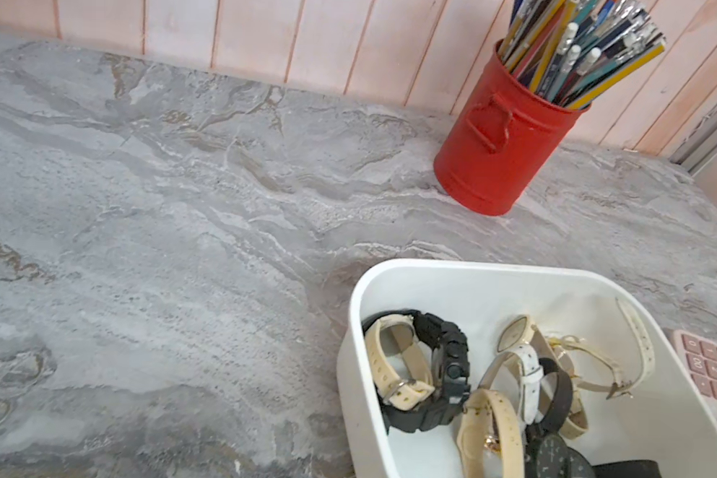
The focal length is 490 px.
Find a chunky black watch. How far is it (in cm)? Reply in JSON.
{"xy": [420, 401], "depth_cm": 28.6}
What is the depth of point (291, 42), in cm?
48.5
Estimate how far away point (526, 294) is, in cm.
34.3
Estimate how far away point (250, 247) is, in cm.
35.0
